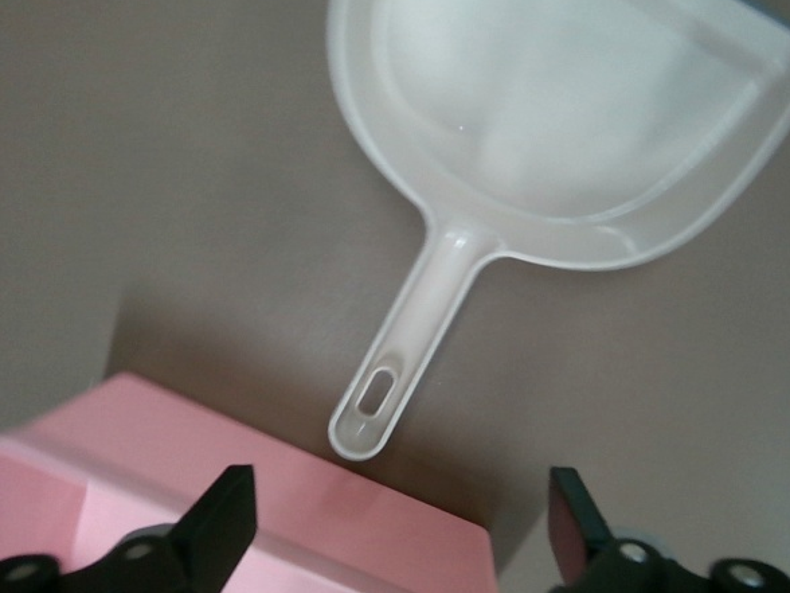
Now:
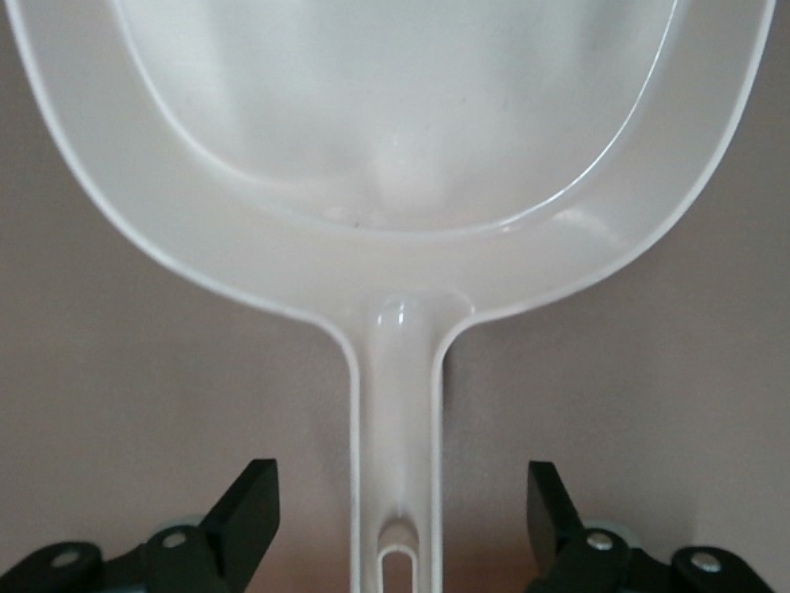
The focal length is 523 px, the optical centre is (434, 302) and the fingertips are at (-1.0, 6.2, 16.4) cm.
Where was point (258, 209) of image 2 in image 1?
[400, 129]
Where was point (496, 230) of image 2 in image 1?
[536, 219]
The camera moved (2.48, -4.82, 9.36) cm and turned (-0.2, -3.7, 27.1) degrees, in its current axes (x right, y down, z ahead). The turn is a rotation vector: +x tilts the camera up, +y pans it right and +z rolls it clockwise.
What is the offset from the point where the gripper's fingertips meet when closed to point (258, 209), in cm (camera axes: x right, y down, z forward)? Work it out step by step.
Same point in image 1: (400, 129)
Lens distortion: small
Corrected for the turn = (400, 129) rotated by (0.2, 3.7, -27.1) degrees = (358, 155)
Disparity in x = 358 - 258 = 100 px
Pixels from centre = 358 - 434 = -76 px
Depth = (focal length · move right - pixels from centre · move ahead) / disparity = (523 · 2.48 - (-76) · 9.36) / 100 = (1297.04 - (-711.36)) / 100 = 2008.4 / 100 = 20.1 cm
Right of the camera = (x - centre x) · depth / focal length = (258 - 434) · 20.1 / 523 = -6.8 cm
Down from the camera = (y - centre y) · depth / focal length = (209 - 302) · 20.1 / 523 = -3.6 cm
Offset = (right, down, depth) - fingertips = (-6.8, -3.6, 20.1) - (-1.0, 6.2, 16.4) = (-5.8, -9.8, 3.7) cm
Between the fingers? no
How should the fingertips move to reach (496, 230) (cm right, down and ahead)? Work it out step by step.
Same point in image 1: (536, 219)
Lens distortion: small
Corrected for the turn = (536, 219) rotated by (0.2, 3.7, -27.1) degrees = (520, 170)
Disparity in y = 170 - 230 = -60 px
Pixels from centre = 170 - 302 = -132 px
Depth = (focal length · move down - pixels from centre · move ahead) / disparity = (523 · (-4.82) - (-132) · 9.36) / (-60) = (-2520.86 - (-1235.52)) / (-60) = -1285.34 / (-60) = 21.4 cm
Right of the camera = (x - centre x) · depth / focal length = (496 - 434) · 21.4 / 523 = 2.5 cm
Down from the camera = (y - centre y) · depth / focal length = (230 - 302) · 21.4 / 523 = -2.9 cm
Offset = (right, down, depth) - fingertips = (2.5, -2.9, 21.4) - (-1.0, 6.2, 16.4) = (3.5, -9.1, 5.0) cm
Between the fingers? no
